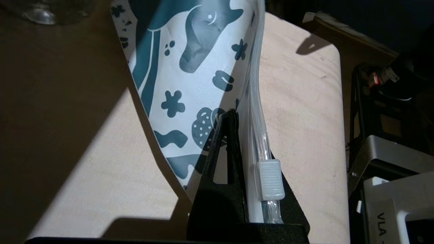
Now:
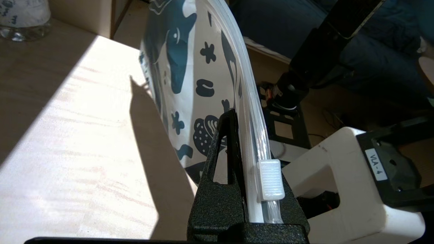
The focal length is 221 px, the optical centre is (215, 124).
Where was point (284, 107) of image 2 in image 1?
[395, 97]
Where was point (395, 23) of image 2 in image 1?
out of view
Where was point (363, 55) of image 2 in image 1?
out of view
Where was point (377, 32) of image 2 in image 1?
out of view
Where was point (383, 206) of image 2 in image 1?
out of view
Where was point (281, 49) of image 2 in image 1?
[371, 30]
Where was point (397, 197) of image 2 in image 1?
out of view
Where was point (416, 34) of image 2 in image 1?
out of view
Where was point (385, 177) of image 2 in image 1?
out of view
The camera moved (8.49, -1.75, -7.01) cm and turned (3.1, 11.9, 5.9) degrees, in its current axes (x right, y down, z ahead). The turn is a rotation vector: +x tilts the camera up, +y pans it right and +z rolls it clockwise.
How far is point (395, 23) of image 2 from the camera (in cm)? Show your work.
In image 1: out of view, so can't triangulate
Depth ≈ 155.4 cm
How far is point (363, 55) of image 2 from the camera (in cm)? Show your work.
In image 1: out of view, so can't triangulate
Depth ≈ 133.5 cm
